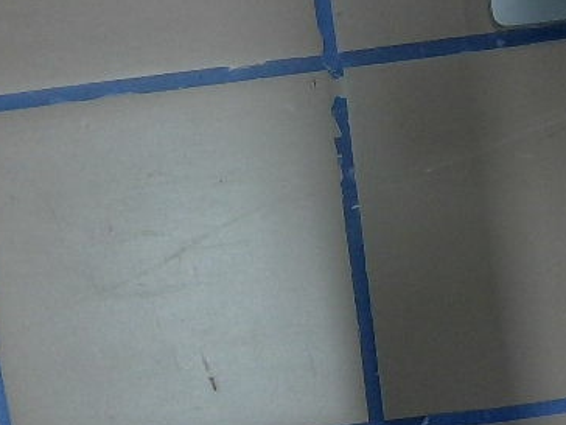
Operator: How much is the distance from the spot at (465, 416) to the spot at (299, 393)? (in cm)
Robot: 11 cm
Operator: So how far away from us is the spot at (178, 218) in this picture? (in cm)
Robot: 46 cm
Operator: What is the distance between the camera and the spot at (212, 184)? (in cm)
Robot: 45 cm
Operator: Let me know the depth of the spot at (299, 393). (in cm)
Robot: 48 cm
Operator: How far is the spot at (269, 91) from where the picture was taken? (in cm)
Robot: 44 cm
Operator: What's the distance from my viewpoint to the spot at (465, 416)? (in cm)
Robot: 47 cm
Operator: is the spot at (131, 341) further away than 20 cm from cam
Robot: yes
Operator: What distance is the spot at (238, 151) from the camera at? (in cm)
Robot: 45 cm
